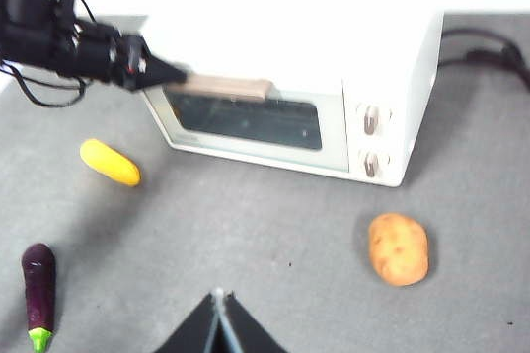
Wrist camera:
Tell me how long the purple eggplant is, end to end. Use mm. The longest measurement of the purple eggplant is around 159 millimetres.
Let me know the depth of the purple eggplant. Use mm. From the viewpoint of this photo, the purple eggplant is 619 millimetres away.
